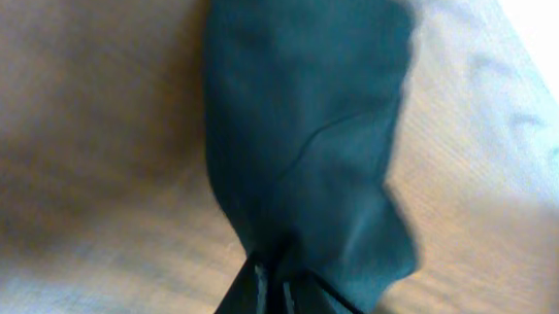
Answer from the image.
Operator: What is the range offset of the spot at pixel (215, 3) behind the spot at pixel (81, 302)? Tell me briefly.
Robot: Roughly 2.6 cm farther from the camera.
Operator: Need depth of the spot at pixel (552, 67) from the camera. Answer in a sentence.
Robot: It's about 39.0 cm away.
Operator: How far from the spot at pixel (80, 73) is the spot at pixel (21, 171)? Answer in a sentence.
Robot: I get 3.6 cm.
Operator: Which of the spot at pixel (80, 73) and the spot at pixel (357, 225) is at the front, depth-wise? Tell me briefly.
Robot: the spot at pixel (80, 73)
